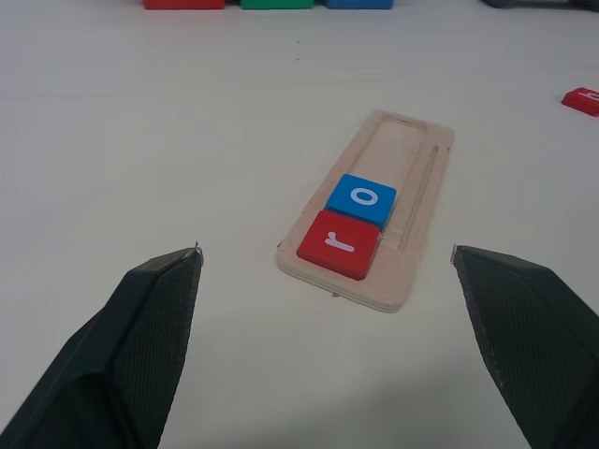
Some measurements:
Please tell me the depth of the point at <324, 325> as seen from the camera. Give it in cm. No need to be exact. 14 centimeters.
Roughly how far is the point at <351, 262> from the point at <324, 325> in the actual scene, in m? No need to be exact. 0.03 meters.
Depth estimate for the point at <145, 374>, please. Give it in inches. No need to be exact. 3 inches.
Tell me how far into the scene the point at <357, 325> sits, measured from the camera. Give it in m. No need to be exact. 0.15 meters.
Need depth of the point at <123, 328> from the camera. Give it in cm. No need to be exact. 6 centimeters.
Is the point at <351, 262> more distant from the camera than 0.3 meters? Nope.
